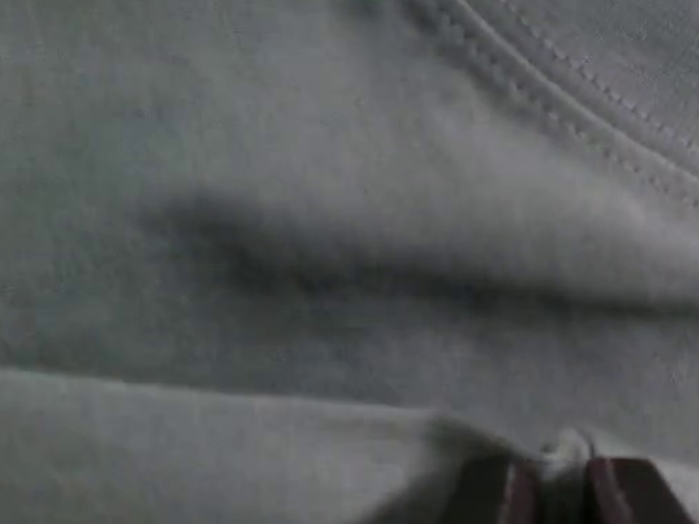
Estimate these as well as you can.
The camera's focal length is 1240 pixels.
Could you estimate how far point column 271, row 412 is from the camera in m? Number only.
0.147
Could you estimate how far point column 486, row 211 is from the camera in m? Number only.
0.150
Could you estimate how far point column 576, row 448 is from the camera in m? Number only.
0.155
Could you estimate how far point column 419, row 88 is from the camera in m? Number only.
0.153
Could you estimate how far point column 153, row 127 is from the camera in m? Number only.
0.150
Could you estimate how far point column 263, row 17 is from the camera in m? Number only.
0.152
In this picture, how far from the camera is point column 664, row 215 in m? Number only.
0.151
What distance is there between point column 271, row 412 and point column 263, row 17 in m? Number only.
0.047
